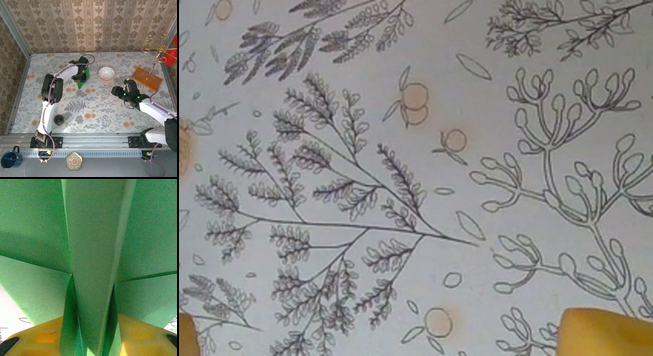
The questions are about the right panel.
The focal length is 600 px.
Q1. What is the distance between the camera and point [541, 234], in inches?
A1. 6.8 inches.

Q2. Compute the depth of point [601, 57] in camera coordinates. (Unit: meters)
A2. 0.164 meters.

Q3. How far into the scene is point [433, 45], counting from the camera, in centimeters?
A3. 18.9 centimeters.

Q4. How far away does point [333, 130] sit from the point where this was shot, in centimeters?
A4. 20.8 centimeters.

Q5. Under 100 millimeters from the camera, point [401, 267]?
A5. No.

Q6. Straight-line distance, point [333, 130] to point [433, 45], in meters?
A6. 0.047 meters.

